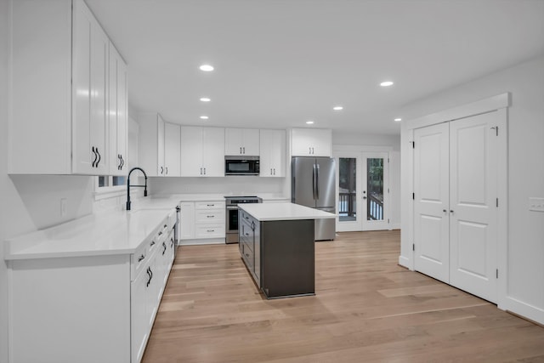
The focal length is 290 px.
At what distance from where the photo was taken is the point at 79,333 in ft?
5.36

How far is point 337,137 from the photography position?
6859 millimetres

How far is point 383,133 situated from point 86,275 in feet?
21.8

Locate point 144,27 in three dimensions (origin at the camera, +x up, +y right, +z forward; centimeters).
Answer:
(111, -92, 211)

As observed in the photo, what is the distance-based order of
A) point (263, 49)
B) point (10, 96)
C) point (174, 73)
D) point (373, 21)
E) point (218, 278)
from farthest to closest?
1. point (218, 278)
2. point (174, 73)
3. point (263, 49)
4. point (373, 21)
5. point (10, 96)

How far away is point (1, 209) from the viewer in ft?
5.12

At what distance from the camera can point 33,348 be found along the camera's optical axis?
158 cm

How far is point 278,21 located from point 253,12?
0.20 m

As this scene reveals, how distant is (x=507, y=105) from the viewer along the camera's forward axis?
281cm

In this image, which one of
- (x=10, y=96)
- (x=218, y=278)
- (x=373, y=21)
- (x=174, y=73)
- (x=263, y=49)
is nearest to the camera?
(x=10, y=96)

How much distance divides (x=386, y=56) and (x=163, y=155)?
4351mm

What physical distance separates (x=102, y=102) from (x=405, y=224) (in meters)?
3.98

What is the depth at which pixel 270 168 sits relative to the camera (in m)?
6.31

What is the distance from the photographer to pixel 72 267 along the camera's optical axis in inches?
64.2

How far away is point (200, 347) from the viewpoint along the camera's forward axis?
2211 millimetres

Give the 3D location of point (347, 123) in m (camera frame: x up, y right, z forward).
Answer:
(1.14, 1.48, 5.75)

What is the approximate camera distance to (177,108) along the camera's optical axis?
4535 millimetres

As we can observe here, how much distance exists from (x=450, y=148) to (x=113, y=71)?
362 centimetres

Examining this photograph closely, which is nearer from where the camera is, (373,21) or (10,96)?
(10,96)

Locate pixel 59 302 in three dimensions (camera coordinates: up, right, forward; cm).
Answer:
(-67, -117, 161)

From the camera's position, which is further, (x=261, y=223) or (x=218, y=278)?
(x=218, y=278)

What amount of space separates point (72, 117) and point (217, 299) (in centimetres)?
223
